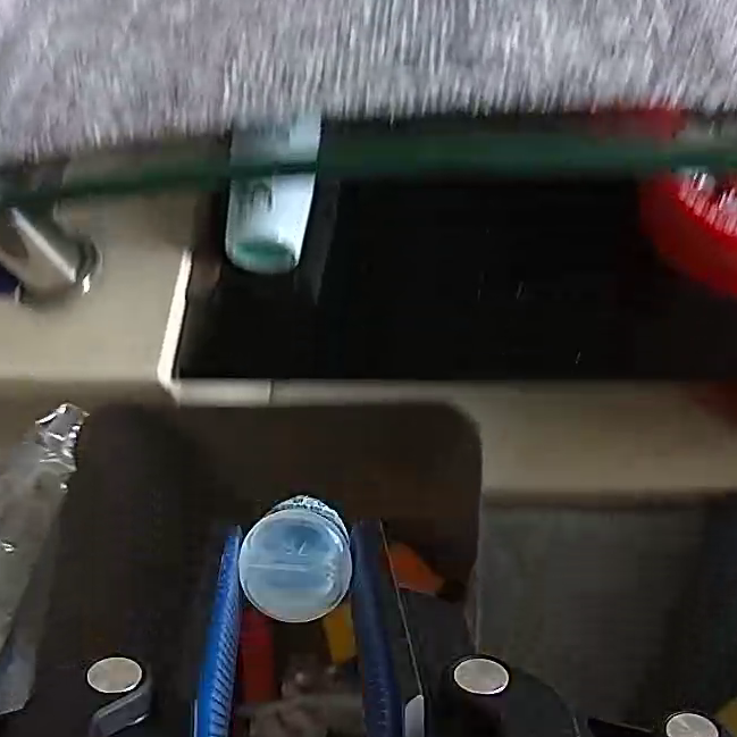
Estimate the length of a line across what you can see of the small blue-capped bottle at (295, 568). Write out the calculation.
True size ≈ 2.2 cm
Edge pixels: (285, 499), (303, 623)
Size in the image = √((303 - 285)² + (623 - 499)²) = 125 px
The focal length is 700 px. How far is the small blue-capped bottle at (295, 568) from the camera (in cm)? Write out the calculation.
Depth = focal length × true size / size in the image = 700 × 2.2 / 125 = 12.3 cm
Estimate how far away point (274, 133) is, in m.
0.164
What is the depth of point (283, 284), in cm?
35.2
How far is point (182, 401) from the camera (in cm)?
34.5
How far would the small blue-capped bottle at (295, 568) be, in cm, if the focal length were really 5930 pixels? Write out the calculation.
Depth = focal length × true size / size in the image = 5930 × 2.2 / 125 = 104.4 cm
